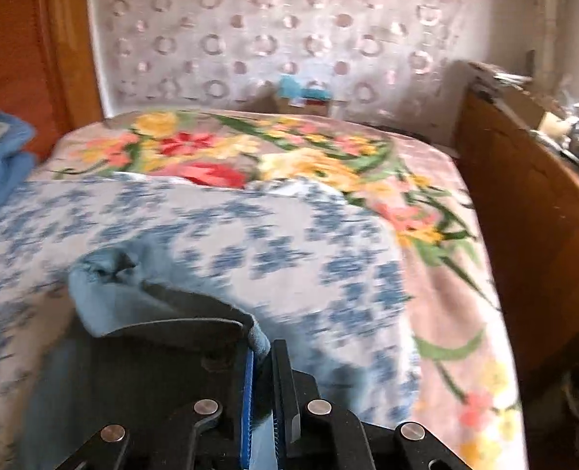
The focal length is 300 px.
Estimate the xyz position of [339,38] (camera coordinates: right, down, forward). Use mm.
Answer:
(332, -1218, 1592)

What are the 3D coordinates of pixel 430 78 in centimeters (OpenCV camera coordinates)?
(92.1, -103.3, 165.5)

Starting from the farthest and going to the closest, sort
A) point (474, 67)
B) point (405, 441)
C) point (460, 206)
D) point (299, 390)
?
point (474, 67) → point (460, 206) → point (299, 390) → point (405, 441)

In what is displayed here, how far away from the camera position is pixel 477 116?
4.870ft

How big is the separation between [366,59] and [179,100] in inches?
50.45

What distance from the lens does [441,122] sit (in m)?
1.814

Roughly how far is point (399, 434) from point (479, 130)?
1.902 m

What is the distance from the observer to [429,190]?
0.816 m

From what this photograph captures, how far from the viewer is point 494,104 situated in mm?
1289

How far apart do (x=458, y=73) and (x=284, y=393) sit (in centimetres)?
219.3

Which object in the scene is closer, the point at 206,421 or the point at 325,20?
the point at 206,421

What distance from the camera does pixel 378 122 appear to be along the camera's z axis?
189.4 cm

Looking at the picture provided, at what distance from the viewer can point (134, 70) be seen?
1.768 meters

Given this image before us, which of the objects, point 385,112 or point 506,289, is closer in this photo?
point 506,289

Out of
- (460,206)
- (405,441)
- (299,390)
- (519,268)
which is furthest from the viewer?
(519,268)

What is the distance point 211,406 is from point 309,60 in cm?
200.7

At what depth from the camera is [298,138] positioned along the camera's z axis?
3.271 ft

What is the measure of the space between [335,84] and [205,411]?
6.651 feet

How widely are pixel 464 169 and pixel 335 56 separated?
3.366ft

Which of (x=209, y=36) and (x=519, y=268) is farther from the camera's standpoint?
(x=209, y=36)

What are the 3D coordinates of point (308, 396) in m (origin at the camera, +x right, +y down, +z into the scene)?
(0.006, 0.046, 0.080)

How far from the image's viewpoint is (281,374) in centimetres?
8.9

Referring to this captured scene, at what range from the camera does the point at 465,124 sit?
1.630m
